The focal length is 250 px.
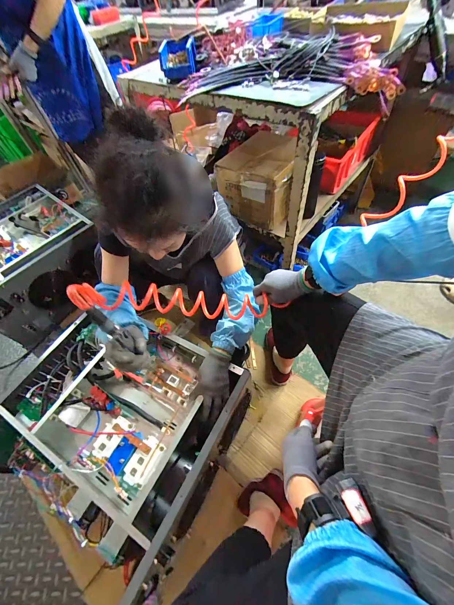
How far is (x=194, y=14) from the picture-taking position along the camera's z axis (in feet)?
4.33

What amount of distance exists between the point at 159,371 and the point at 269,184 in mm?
679

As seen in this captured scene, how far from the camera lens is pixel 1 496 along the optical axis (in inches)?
33.84

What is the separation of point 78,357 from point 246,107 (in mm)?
871

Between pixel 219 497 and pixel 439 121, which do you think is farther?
pixel 439 121

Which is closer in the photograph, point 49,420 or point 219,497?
point 49,420

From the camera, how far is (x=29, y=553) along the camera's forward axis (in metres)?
0.76

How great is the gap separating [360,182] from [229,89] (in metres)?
0.92

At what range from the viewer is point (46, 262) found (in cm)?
106.8

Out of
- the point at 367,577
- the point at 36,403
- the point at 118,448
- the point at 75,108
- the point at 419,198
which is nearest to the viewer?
the point at 367,577

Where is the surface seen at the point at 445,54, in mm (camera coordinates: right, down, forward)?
(785, -890, 910)

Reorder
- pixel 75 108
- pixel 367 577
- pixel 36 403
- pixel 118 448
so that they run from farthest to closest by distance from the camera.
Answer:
1. pixel 75 108
2. pixel 36 403
3. pixel 118 448
4. pixel 367 577

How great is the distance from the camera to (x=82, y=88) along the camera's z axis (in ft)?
3.44

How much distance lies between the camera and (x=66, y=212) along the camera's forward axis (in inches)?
46.97

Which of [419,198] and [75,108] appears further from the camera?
[419,198]

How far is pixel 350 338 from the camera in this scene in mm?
487

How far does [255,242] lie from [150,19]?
1468mm

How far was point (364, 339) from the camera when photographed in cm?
46.8

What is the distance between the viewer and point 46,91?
3.514 ft

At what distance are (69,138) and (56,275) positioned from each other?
2.436 feet

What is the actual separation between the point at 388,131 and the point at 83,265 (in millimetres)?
1489

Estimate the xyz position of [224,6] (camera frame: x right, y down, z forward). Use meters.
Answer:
(-0.014, -1.486, 1.272)

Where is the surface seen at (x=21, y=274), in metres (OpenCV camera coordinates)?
(-0.832, -0.115, 1.026)
